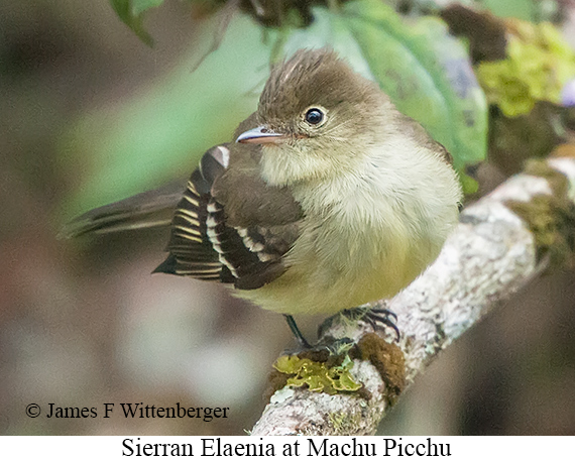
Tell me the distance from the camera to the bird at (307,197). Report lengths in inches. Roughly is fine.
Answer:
The bird at (307,197) sits about 10 inches away.
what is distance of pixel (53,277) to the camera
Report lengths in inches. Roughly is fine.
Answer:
Around 12 inches.
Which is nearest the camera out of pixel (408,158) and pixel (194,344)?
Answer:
Pretty sure it's pixel (408,158).
